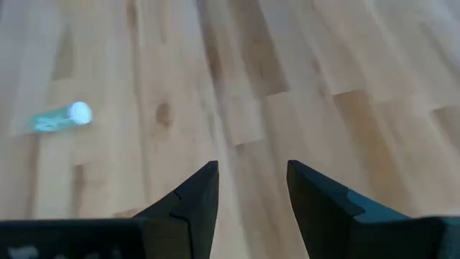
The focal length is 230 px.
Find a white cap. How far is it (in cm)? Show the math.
Location: (80, 112)
Endpoints: (80, 101), (80, 124)
Size in pixels = 124 - 101 = 23 px
Real size ~ 2.7 cm
Distance from the camera = focal length * real size / size in pixels = 230 * 2.7 / 23 = 27.0 cm
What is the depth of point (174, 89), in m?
0.287
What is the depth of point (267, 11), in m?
0.316
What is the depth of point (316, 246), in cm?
7.7
